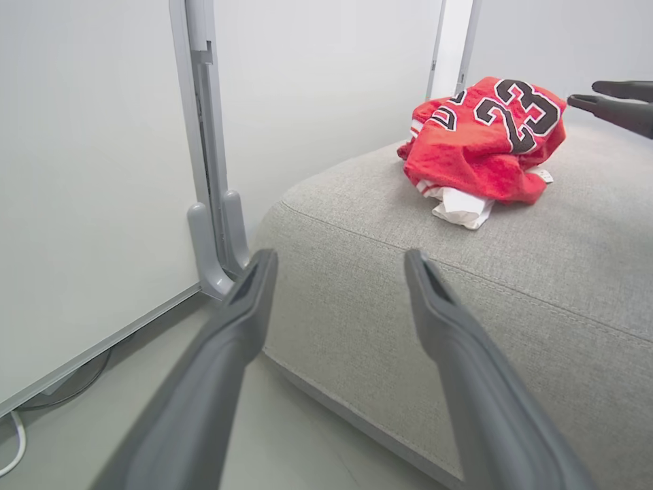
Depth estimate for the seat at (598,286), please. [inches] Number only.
9.6
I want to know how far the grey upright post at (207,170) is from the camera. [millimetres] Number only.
626
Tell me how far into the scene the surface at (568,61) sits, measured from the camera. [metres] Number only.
0.982
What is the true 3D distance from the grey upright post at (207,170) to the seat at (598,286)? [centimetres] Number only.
60.3
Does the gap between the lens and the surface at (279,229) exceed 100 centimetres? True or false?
false
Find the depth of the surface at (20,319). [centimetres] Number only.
44.4
